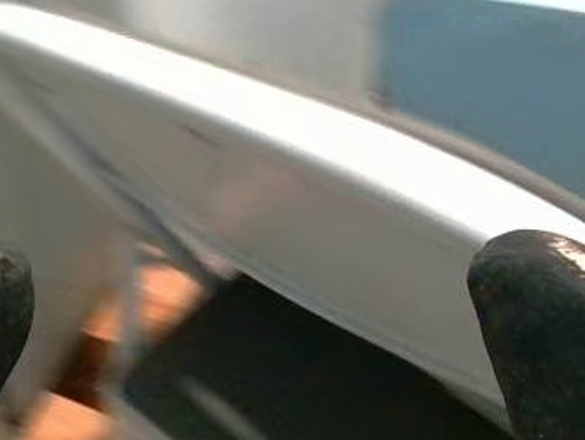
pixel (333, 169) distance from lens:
20.4 centimeters.
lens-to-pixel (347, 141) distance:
20.4 centimeters.
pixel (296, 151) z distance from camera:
21.1 centimeters.
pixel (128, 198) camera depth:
52.7 centimeters.
